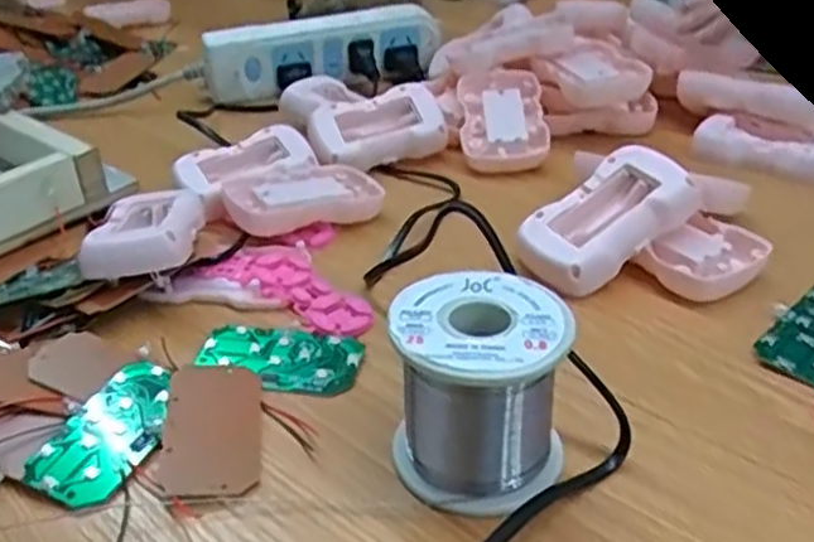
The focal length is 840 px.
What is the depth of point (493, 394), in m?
0.272
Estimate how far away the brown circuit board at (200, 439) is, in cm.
33.7
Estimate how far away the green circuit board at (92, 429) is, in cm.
33.6
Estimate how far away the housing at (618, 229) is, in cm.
41.4
